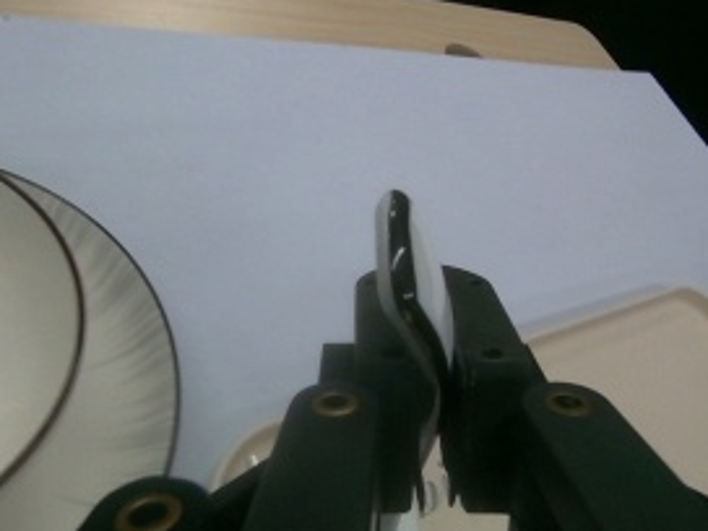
Input: Please compare the spot at (352, 506) and the spot at (331, 68) and say which is nearer to the camera.
Output: spot at (352, 506)
Input: Quick check: how far is the spot at (71, 331) from the spot at (326, 422) in cm? A rough figure will do. Just the number.
Output: 10
Input: What's the distance between the spot at (331, 68) and the spot at (628, 490) in cm? A rough figure will do. Just the number.
Output: 35
Input: Note to self: check how much farther the spot at (691, 295) is from the camera than the spot at (3, 394). I need it in cm. A rough figure will do. Just the number.
Output: 20
Input: What depth would a depth sensor at the camera report for the spot at (71, 331) in cm? A rough figure will do. Just the number.
Output: 15
Input: How far are the spot at (691, 295) and the spot at (3, 394) from each other in cm? A rough figure will do. Just the number.
Output: 41
